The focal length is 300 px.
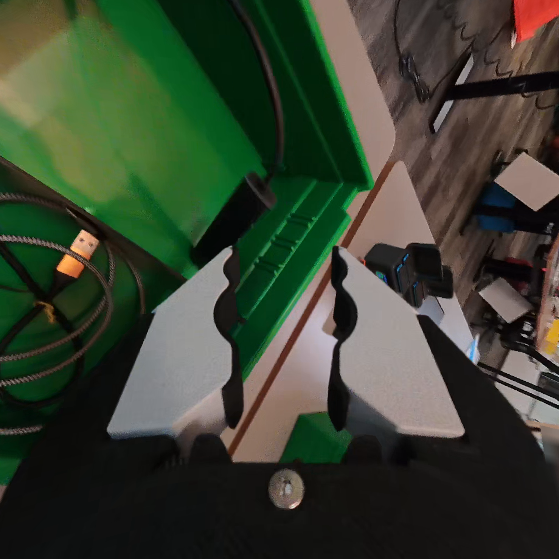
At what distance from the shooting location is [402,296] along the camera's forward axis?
47.0cm

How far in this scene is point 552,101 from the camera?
3.506 m

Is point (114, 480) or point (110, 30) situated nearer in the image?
point (114, 480)

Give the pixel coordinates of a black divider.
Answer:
[27,181]

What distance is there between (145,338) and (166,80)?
203 millimetres

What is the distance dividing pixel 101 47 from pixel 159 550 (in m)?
0.242

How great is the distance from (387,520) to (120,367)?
6.4 cm

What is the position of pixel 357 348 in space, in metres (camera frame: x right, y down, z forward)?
(0.021, 0.018, 0.080)

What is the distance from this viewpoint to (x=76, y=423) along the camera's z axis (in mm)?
64

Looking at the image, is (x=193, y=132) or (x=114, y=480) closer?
(x=114, y=480)

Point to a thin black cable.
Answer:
(268, 70)

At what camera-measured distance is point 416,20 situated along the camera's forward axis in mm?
1472

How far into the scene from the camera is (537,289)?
9.170 ft

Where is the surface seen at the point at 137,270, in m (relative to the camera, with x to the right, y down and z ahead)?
(-0.108, -0.007, 0.235)

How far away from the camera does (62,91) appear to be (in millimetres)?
178

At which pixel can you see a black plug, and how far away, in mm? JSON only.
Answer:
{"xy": [256, 190], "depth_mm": 158}

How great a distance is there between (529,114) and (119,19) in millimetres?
4212

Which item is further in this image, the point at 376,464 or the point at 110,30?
the point at 110,30

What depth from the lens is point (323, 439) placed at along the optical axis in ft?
1.441

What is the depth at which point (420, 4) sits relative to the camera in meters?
1.449
